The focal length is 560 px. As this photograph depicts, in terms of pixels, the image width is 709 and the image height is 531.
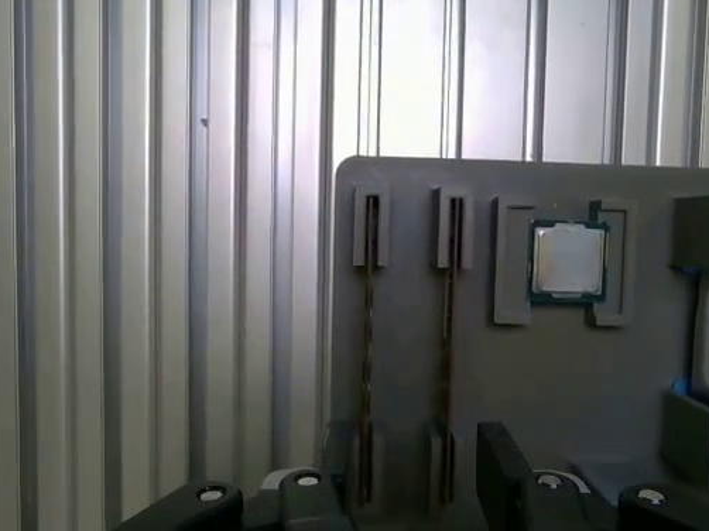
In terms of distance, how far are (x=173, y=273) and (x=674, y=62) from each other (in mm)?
259

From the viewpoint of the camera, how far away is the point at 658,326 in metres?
0.26

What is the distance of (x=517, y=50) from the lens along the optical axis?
0.26 m

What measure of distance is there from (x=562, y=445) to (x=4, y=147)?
296 mm

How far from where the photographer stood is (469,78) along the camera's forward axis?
26.0cm

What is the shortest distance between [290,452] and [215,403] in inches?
1.69

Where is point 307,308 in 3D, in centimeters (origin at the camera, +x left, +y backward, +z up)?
(2.2, -26.5, -2.0)

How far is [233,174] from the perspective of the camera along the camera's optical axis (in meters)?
0.26

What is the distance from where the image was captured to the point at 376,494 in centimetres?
24.4

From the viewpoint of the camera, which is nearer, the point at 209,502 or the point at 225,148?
the point at 209,502

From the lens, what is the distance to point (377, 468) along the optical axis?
0.24 metres

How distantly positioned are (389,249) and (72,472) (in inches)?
7.27

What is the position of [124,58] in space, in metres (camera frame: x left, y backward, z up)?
(0.105, -0.259, 0.095)

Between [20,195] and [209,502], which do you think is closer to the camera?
[209,502]

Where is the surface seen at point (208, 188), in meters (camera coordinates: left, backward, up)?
(0.068, -0.262, 0.036)

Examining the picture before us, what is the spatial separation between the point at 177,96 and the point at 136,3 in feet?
0.15

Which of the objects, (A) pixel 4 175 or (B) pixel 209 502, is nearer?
(B) pixel 209 502

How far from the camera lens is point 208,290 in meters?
0.27

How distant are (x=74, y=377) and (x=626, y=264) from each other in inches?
10.30

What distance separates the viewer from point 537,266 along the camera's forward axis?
247 millimetres

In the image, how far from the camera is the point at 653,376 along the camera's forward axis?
262 millimetres
